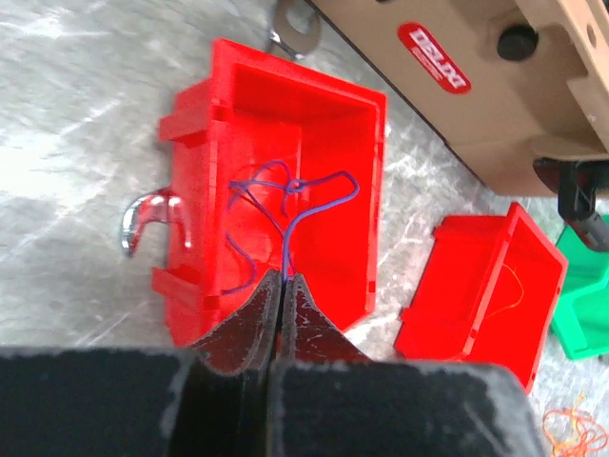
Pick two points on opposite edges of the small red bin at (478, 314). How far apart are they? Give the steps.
Actual size ~ 13.2 cm
Edge pixels: (425, 269), (553, 307)
Size in the image = sqrt((553 - 425)**2 + (307 - 269)**2) = 134 px
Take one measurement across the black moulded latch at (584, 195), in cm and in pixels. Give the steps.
Actual size ~ 6.2 cm
Edge pixels: (584, 244), (585, 161)
Size in the image = sqrt((585 - 584)**2 + (244 - 161)**2) = 83 px
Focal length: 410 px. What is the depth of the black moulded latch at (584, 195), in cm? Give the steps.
Depth = focal length * actual size / size in the image = 410 * 6.2 / 83 = 30.6 cm
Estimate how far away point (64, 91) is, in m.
0.232
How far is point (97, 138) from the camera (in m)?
0.243
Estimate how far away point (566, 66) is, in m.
0.253
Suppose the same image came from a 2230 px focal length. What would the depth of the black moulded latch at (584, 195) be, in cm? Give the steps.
Depth = focal length * actual size / size in the image = 2230 * 6.2 / 83 = 166.6 cm
